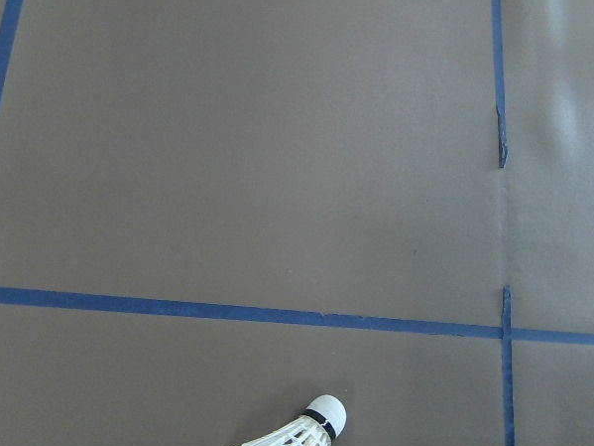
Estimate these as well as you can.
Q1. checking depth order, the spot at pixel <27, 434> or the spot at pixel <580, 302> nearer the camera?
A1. spot at pixel <27, 434>

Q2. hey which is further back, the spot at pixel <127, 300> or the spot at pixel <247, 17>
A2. spot at pixel <247, 17>

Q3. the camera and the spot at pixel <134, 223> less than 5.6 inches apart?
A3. no

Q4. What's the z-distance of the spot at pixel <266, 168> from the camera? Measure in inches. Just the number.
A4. 14.4

